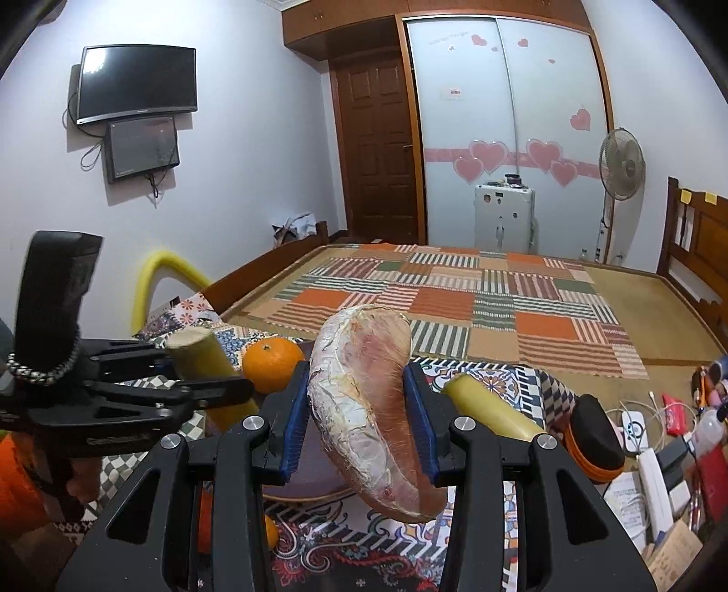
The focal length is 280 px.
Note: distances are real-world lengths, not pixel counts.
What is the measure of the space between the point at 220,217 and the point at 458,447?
1.778 metres

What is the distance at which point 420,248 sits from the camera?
1.275 metres

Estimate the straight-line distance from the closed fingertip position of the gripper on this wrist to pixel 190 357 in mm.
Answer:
99

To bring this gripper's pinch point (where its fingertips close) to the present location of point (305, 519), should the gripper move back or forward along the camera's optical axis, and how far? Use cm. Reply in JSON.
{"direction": "forward", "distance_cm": 2.4}

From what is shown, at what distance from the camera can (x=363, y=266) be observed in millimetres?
1138

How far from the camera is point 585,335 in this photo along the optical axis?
55.9 cm

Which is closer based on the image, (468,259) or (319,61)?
(468,259)

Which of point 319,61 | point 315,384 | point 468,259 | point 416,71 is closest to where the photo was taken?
point 315,384

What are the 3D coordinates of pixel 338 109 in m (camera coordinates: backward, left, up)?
(-2.387, 0.179, 1.970)

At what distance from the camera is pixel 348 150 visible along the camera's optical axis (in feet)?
8.464

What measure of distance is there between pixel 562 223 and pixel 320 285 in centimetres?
178.2

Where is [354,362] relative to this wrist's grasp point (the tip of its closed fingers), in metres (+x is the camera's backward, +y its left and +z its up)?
(0.016, 0.002, 0.012)

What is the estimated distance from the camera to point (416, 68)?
149.5 centimetres

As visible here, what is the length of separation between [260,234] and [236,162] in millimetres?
552

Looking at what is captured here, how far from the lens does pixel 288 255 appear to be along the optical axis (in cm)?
121.4

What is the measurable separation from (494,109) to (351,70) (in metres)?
1.574

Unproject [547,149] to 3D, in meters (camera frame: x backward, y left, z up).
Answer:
(-1.396, -1.322, 1.057)

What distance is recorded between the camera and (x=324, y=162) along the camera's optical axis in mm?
2579

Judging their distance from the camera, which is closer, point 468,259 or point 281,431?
point 281,431

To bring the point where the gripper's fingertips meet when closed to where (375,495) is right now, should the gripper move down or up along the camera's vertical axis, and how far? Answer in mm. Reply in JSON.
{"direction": "down", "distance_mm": 26}

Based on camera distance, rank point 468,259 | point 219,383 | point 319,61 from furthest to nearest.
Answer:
point 319,61, point 468,259, point 219,383

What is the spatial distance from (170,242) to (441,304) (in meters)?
1.327

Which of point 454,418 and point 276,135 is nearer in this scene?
point 454,418

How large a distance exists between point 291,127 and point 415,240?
5.219 feet

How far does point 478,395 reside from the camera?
21.0cm

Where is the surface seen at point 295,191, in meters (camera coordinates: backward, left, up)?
(-2.207, 0.507, 0.934)

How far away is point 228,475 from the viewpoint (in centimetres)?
5.5
